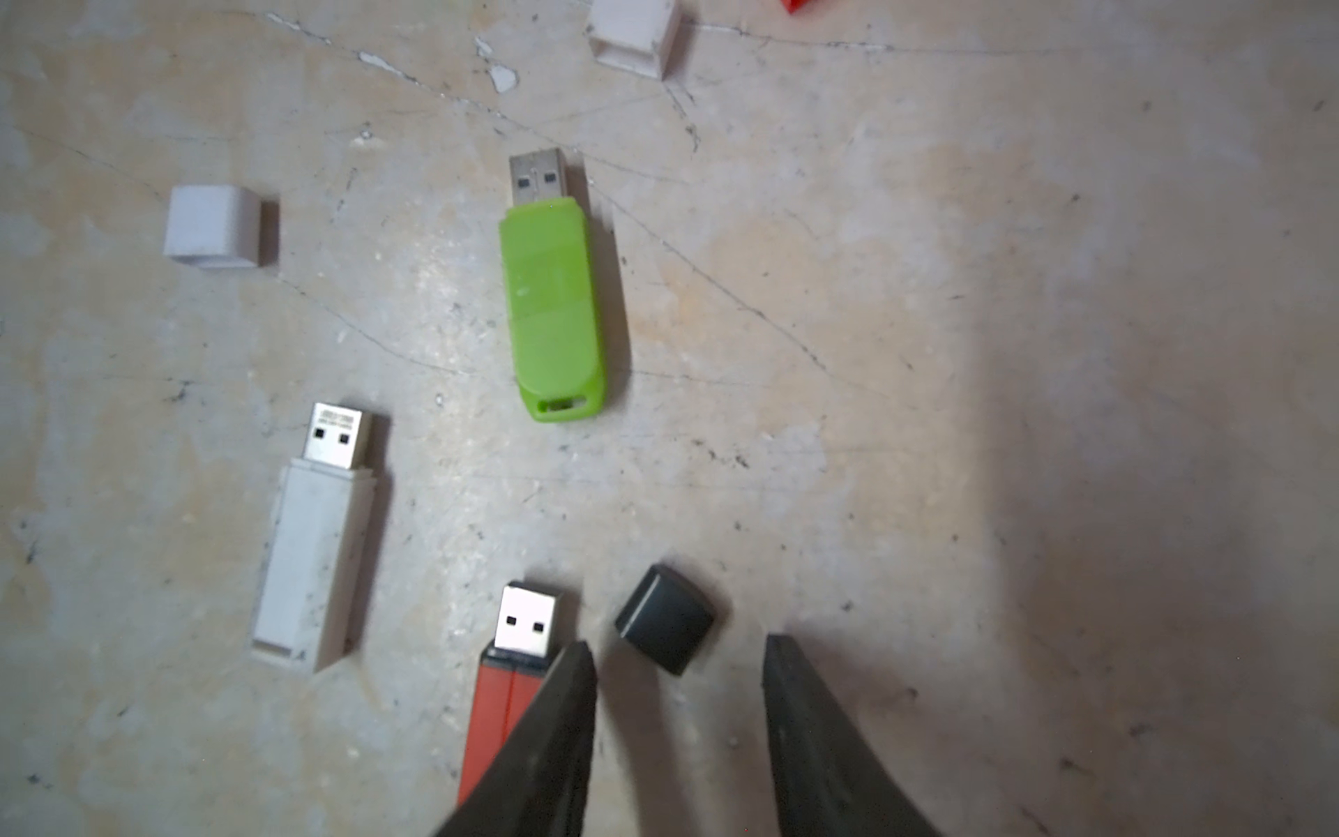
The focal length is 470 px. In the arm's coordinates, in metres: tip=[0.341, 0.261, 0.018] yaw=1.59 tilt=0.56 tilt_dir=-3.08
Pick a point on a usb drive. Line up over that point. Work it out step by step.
Usb drive: at (503, 696)
Where the gripper would land: (677, 673)
Offset right in the image ≈ -0.036 m
Offset up in the image ≈ -0.005 m
Image right, in the arm's axes = (cos(yaw), sin(yaw)) = (cos(1.59), sin(1.59)) = (-0.019, 1.000)
Image up, in the arm's axes = (-sin(yaw), cos(yaw)) = (-1.000, -0.019)
Move = offset right × image right + offset up × image up = -0.036 × (-0.019, 1.000) + (-0.005) × (-1.000, -0.019) = (0.006, -0.036) m
New position = tip + move = (0.341, 0.261) + (0.006, -0.036) = (0.347, 0.225) m
Length of the move = √(0.006² + (-0.036)²) = 0.036 m
Lined up to begin with (within 0.02 m)? 0.036 ≥ 0.02, so no
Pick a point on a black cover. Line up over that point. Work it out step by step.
Black cover: at (666, 628)
Where the gripper would land: (677, 673)
Offset right in the image ≈ -0.002 m
Offset up in the image ≈ 0.008 m
Image right, in the arm's axes = (cos(yaw), sin(yaw)) = (cos(1.59), sin(1.59)) = (-0.019, 1.000)
Image up, in the arm's axes = (-sin(yaw), cos(yaw)) = (-1.000, -0.019)
Move = offset right × image right + offset up × image up = -0.002 × (-0.019, 1.000) + 0.008 × (-1.000, -0.019) = (-0.008, -0.002) m
New position = tip + move = (0.341, 0.261) + (-0.008, -0.002) = (0.333, 0.259) m
Length of the move = √((-0.008)² + (-0.002)²) = 0.008 m
Lined up to begin with (within 0.02 m)? 0.008 < 0.02, so yes
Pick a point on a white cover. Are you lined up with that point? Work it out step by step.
White cover: at (214, 226)
Where the gripper would land: (677, 673)
Offset right in the image ≈ -0.107 m
Offset up in the image ≈ 0.090 m
Image right, in the arm's axes = (cos(yaw), sin(yaw)) = (cos(1.59), sin(1.59)) = (-0.019, 1.000)
Image up, in the arm's axes = (-sin(yaw), cos(yaw)) = (-1.000, -0.019)
Move = offset right × image right + offset up × image up = -0.107 × (-0.019, 1.000) + 0.090 × (-1.000, -0.019) = (-0.088, -0.109) m
New position = tip + move = (0.341, 0.261) + (-0.088, -0.109) = (0.253, 0.152) m
Length of the move = √((-0.088)² + (-0.109)²) = 0.140 m
Lined up (within 0.02 m)? 0.140 ≥ 0.02, so no
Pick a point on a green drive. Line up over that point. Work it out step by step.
Green drive: at (554, 305)
Where the gripper would land: (677, 673)
Offset right in the image ≈ -0.027 m
Offset up in the image ≈ 0.072 m
Image right, in the arm's axes = (cos(yaw), sin(yaw)) = (cos(1.59), sin(1.59)) = (-0.019, 1.000)
Image up, in the arm's axes = (-sin(yaw), cos(yaw)) = (-1.000, -0.019)
Move = offset right × image right + offset up × image up = -0.027 × (-0.019, 1.000) + 0.072 × (-1.000, -0.019) = (-0.071, -0.028) m
New position = tip + move = (0.341, 0.261) + (-0.071, -0.028) = (0.270, 0.233) m
Length of the move = √((-0.071)² + (-0.028)²) = 0.076 m
Lined up to begin with (within 0.02 m)? 0.076 ≥ 0.02, so no
